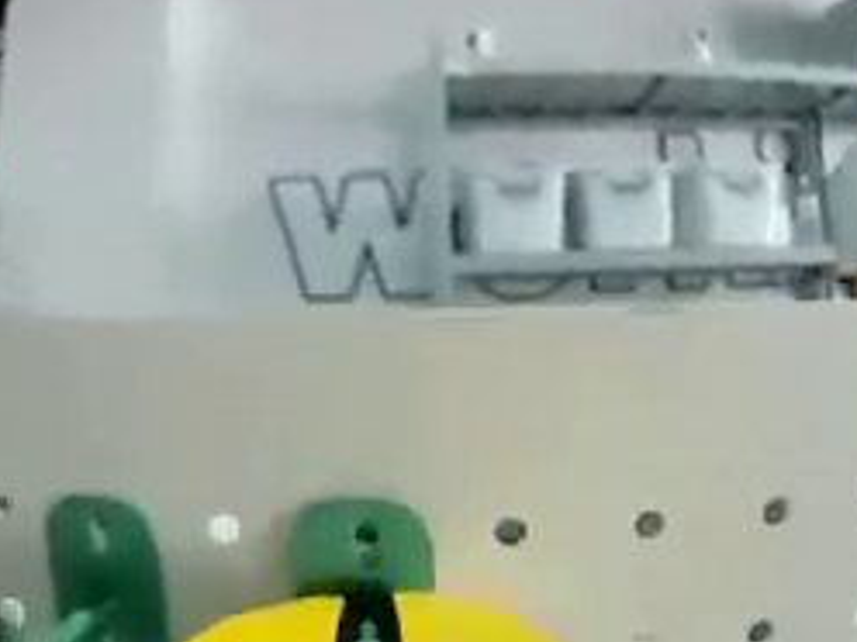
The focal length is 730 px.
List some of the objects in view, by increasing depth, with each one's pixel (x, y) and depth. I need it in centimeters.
1. green plastic hook: [340, 543]; 12.4 cm
2. white storage bin: [717, 205]; 191.1 cm
3. white storage bin: [506, 212]; 194.9 cm
4. white storage bin: [627, 208]; 195.6 cm
5. metal shelf: [547, 264]; 197.1 cm

